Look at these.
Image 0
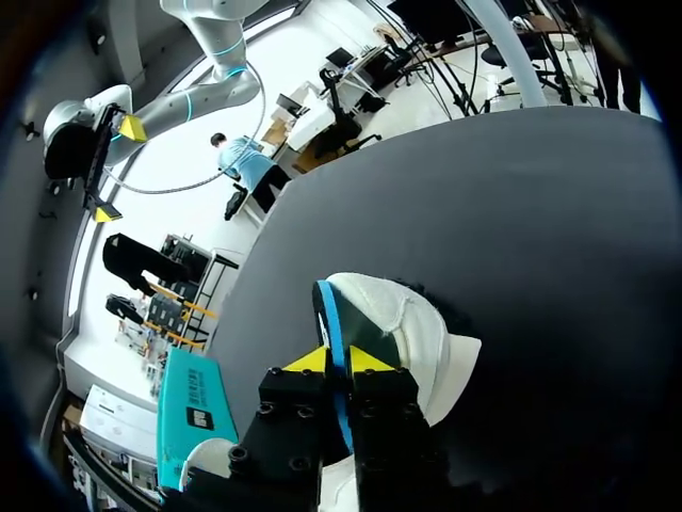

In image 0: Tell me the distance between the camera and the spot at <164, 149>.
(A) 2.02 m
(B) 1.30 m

(A)

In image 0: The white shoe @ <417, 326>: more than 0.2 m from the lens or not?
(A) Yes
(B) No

(B)

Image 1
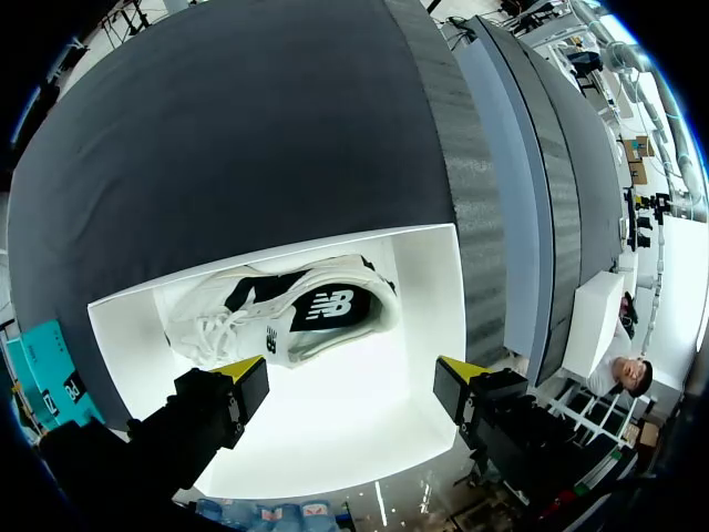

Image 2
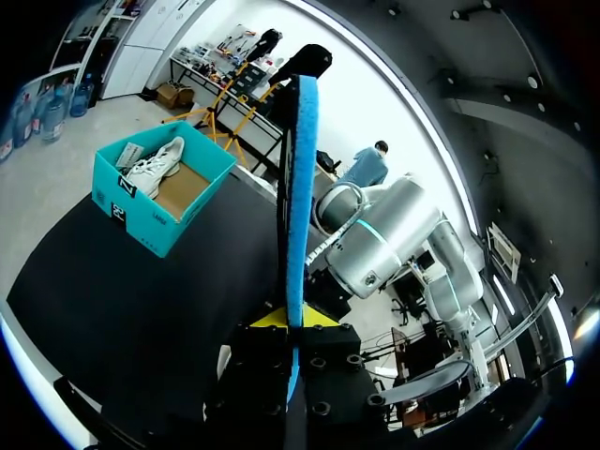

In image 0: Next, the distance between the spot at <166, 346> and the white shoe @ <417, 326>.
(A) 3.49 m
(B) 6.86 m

(A)

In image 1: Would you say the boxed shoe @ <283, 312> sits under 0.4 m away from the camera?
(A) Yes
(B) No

(A)

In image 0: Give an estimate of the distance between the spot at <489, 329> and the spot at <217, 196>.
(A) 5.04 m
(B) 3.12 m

(B)

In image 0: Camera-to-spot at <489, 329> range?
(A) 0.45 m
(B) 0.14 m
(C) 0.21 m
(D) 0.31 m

(B)

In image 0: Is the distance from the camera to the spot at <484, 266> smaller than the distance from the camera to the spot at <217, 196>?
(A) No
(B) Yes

(B)

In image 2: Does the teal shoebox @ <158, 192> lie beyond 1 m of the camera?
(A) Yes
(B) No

(B)

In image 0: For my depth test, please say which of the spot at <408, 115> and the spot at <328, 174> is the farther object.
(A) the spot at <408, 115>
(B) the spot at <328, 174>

(A)

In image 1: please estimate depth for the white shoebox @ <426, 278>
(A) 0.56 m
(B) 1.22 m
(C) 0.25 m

(C)

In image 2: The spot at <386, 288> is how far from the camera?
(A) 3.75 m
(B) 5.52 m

(A)

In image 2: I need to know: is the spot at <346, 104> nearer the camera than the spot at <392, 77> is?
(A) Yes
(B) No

(B)

